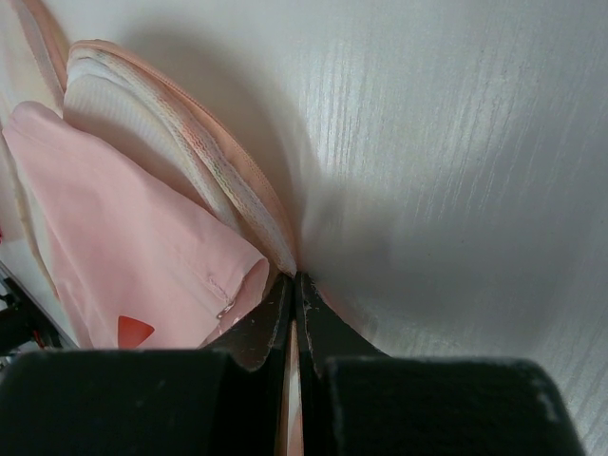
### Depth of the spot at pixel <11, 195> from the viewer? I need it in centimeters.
39.8 cm

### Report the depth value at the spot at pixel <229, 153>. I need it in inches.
5.0 in

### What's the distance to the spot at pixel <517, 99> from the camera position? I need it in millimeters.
81 mm

